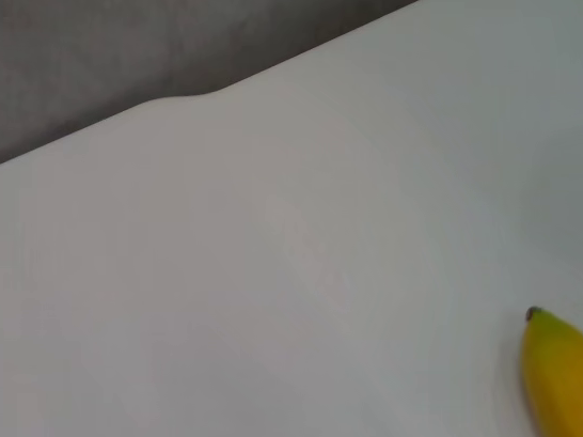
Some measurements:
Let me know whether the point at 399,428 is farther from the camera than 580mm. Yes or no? No.
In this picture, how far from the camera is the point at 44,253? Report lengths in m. Approx. 0.395m.
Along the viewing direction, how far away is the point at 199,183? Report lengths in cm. Approx. 41.4cm.
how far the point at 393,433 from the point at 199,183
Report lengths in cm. Approx. 19.8cm.
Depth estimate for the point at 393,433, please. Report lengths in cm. Approx. 29.4cm.
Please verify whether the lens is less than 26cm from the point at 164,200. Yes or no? No.
